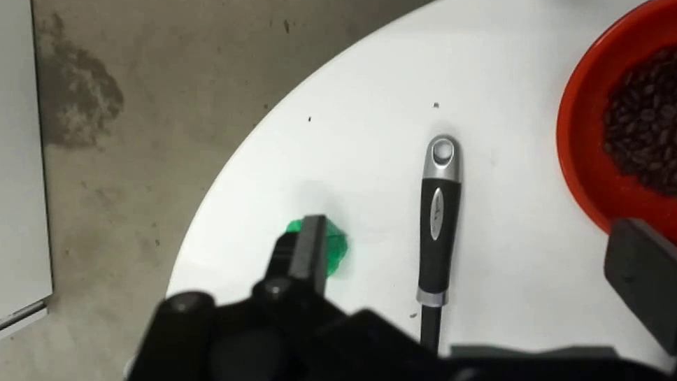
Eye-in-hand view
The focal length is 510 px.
Between the surface at (42, 153) and the surface at (352, 80), the one lying at greater depth is the surface at (42, 153).
The camera is separated from the surface at (3, 114) by 141 cm.
The segment joining the surface at (209, 55) and the surface at (42, 153) has a length of 66 cm.
Measured from the camera, the surface at (624, 159) is 33 cm away.
The surface at (209, 55) sits 130 cm from the camera.
